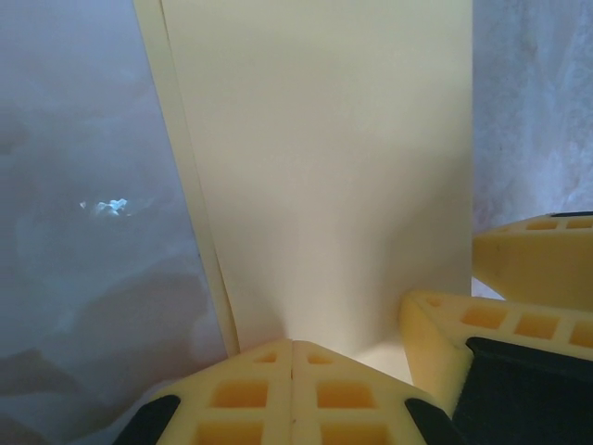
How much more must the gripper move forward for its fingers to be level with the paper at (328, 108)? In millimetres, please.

27 millimetres in the pointing direction.

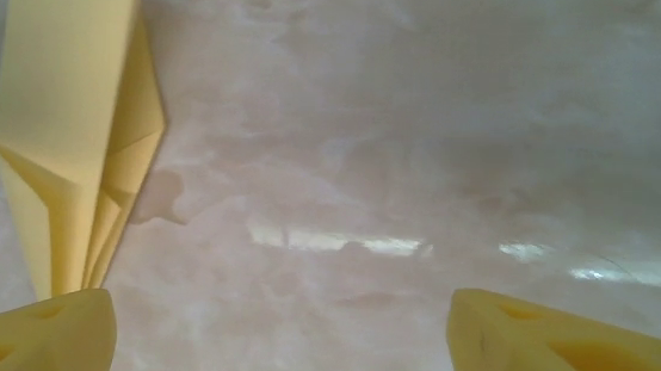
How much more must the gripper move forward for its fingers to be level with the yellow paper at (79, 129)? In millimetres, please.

112 millimetres in the pointing direction.

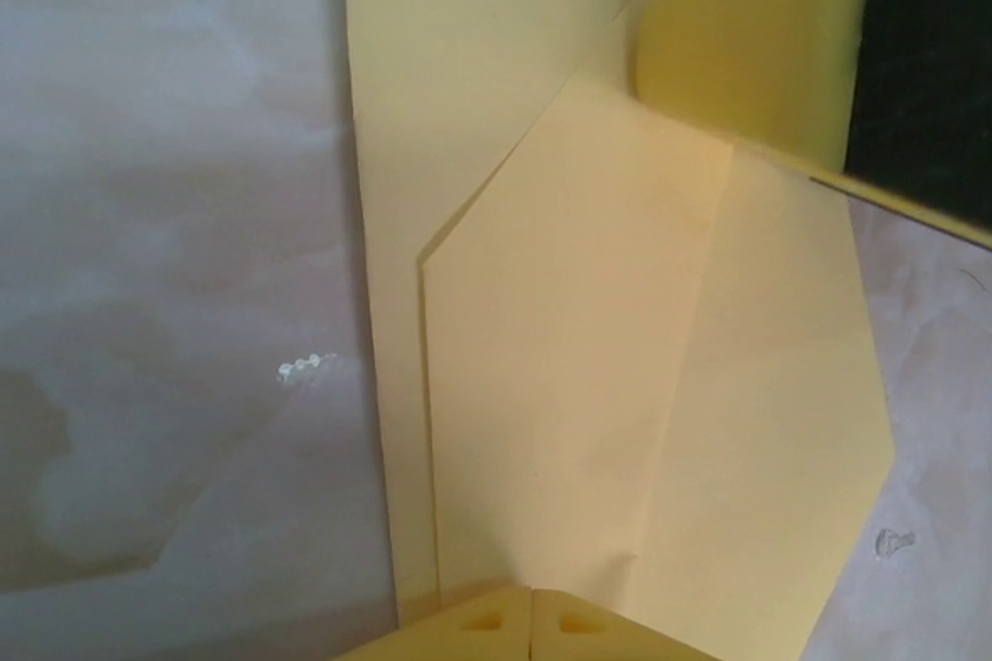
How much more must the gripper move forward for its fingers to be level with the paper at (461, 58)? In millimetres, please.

28 millimetres in the pointing direction.

